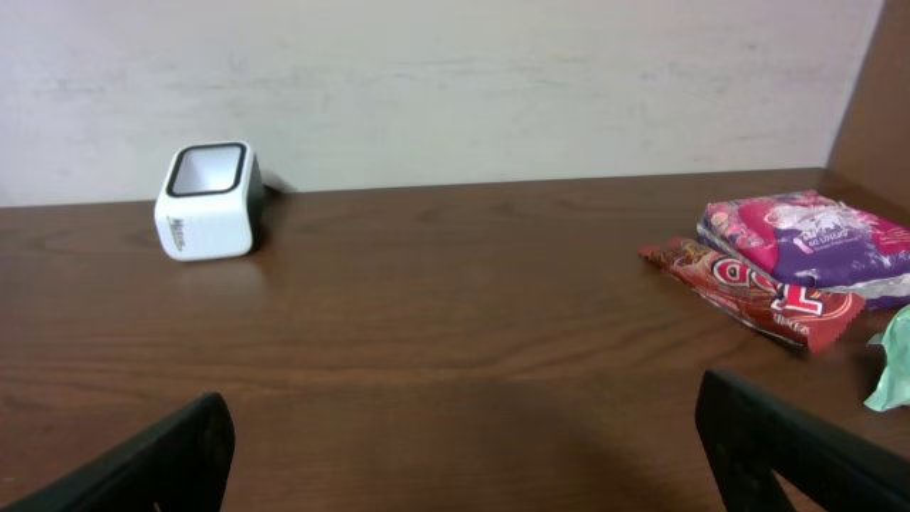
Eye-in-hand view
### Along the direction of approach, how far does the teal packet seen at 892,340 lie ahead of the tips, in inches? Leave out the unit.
6.6

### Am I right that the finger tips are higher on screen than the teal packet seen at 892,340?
no

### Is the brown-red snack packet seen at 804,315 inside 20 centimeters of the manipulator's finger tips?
no

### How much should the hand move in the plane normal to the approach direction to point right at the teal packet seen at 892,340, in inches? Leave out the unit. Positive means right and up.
+10.9, -3.8

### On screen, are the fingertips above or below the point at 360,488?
above

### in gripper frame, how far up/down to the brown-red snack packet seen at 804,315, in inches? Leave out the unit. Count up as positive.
-3.7

